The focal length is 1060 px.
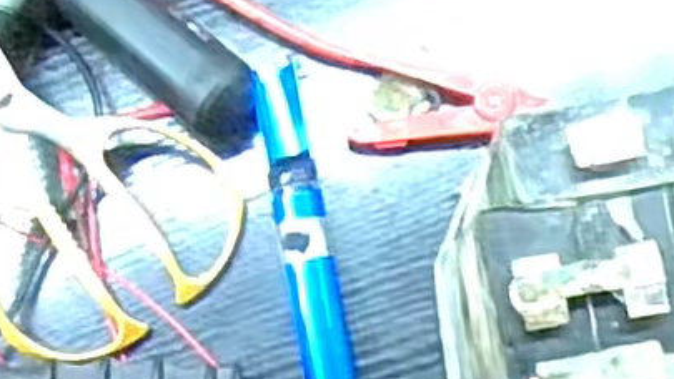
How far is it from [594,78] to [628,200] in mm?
124

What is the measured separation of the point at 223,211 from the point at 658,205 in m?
0.172

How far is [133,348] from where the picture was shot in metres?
0.403

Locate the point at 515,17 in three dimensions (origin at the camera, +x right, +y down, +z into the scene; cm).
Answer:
(7.0, -6.8, 44.2)

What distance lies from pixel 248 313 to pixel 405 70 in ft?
0.368

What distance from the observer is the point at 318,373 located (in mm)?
393

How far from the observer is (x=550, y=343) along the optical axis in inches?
12.21

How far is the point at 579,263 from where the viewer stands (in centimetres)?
31.0

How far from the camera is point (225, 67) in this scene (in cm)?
40.5

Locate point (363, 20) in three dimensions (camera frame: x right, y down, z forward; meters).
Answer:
(0.010, -0.067, 0.434)

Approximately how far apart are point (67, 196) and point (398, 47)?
0.473 ft

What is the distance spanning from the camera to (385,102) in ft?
1.400

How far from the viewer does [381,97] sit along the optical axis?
427 mm

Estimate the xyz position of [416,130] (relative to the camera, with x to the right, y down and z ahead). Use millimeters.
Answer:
(30, -22, 416)

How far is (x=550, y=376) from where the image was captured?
308mm

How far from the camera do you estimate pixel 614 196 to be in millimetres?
319

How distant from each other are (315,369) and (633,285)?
0.428 ft
